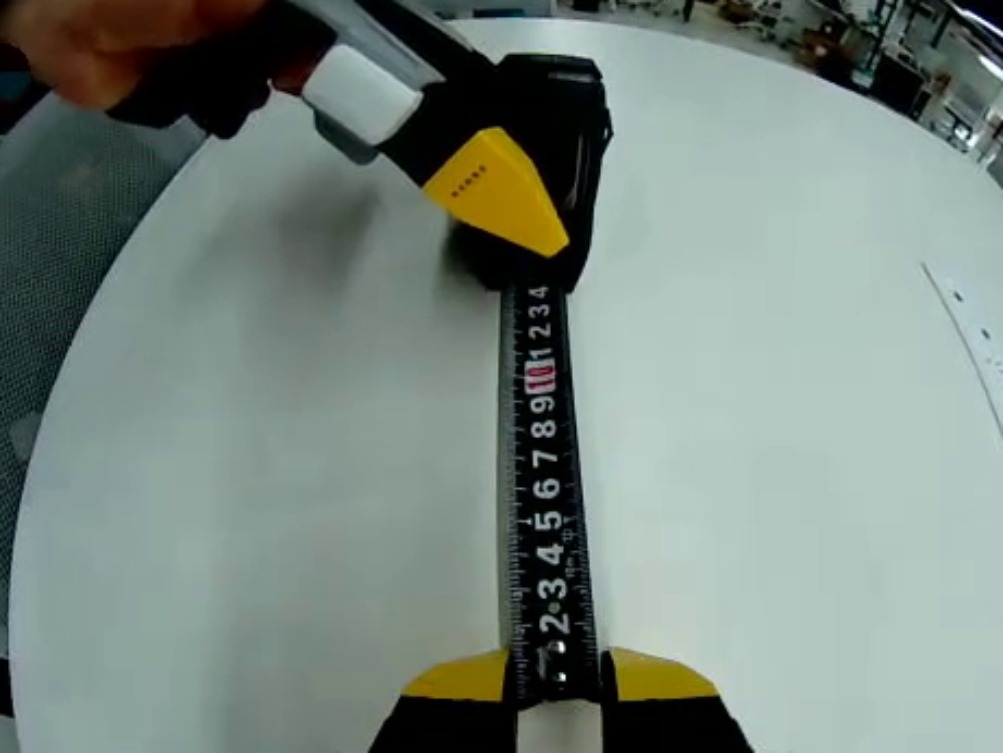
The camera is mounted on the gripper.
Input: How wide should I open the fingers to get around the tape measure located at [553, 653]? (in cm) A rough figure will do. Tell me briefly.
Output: To fit around the tape measure located at [553, 653], the fingers should spread 2 cm.
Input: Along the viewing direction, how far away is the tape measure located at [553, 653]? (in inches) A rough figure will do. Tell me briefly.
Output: Along the camera's viewing axis, the tape measure located at [553, 653] is 4 in out.
